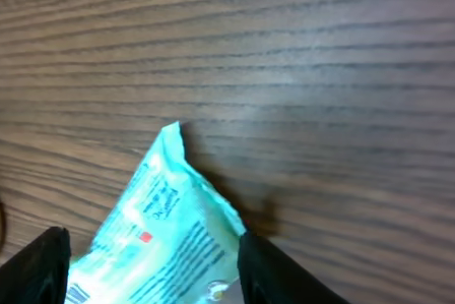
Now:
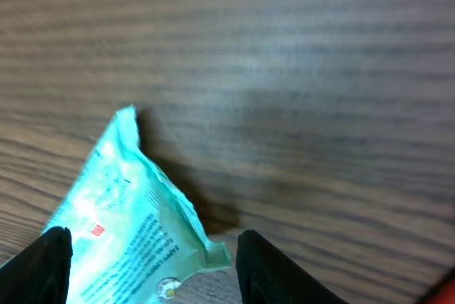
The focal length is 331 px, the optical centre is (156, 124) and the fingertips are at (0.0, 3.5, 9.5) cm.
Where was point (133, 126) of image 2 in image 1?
[179, 140]
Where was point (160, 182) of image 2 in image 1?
[205, 192]
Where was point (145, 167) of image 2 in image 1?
[191, 177]
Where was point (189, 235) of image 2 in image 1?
[234, 241]
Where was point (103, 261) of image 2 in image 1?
[150, 266]
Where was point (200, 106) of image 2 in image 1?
[238, 120]
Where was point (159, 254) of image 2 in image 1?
[207, 259]
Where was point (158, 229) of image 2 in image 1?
[206, 235]
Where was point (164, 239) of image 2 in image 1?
[211, 244]
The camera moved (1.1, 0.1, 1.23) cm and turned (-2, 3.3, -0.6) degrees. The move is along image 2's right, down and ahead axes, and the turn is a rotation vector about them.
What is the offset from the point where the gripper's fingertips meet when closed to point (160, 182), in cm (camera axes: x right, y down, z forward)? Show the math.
Match in image 1: (205, 192)
Lens distortion: small
Without the rotation = (205, 192) rotated by (2, -3.3, 0.6) degrees = (185, 180)
Parallax in x = 185 - 160 = 25 px
Pixels from centre = 185 - 156 = 29 px
Depth = (focal length × move right - pixels from centre × move ahead) / parallax = (331 × 1.1 - 29 × 1.23) / 25 = (364.1 - 35.67) / 25 = 328.43 / 25 = 13.1 cm
Right of the camera = (x - centre x) × depth / focal length = (160 - 156) × 13.1 / 331 = 0.2 cm
Down from the camera = (y - centre y) × depth / focal length = (182 - 124) × 13.1 / 331 = 2.3 cm
From the fingertips = (right, down, depth) - fingertips = (0.2, 2.3, 13.1) - (0.0, 3.5, 9.5) = (0.2, -1.2, 3.6) cm
Between the fingers? no
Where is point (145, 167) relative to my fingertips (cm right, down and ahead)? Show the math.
Match in image 1: (191, 177)
Lens distortion: small
Without the rotation = (191, 177) rotated by (2, -3.3, 0.6) degrees = (171, 165)
Parallax in x = 171 - 145 = 26 px
Pixels from centre = 171 - 156 = 15 px
Depth = (focal length × move right - pixels from centre × move ahead) / parallax = (331 × 1.1 - 15 × 1.23) / 26 = (364.1 - 18.45) / 26 = 345.65 / 26 = 13.3 cm
Right of the camera = (x - centre x) × depth / focal length = (145 - 156) × 13.3 / 331 = -0.4 cm
Down from the camera = (y - centre y) × depth / focal length = (167 - 124) × 13.3 / 331 = 1.7 cm
From the fingertips = (right, down, depth) - fingertips = (-0.4, 1.7, 13.3) - (0.0, 3.5, 9.5) = (-0.4, -1.8, 3.8) cm
Between the fingers? no
